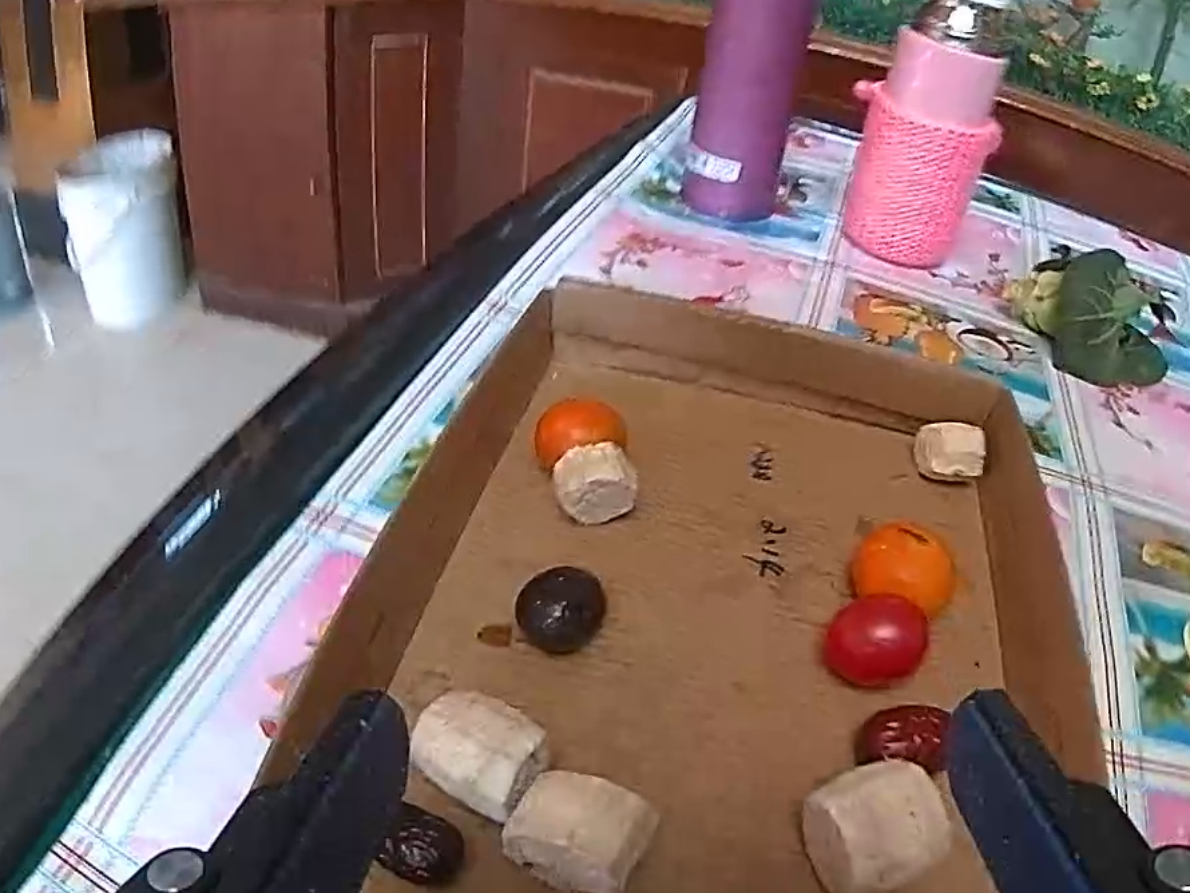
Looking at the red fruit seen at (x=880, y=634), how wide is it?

3.2 centimetres

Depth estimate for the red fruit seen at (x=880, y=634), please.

23.5 centimetres

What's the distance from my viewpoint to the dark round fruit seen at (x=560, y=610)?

23.4 centimetres

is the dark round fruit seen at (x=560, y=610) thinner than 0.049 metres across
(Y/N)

Y

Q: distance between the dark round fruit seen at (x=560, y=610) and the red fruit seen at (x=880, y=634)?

9.4 centimetres

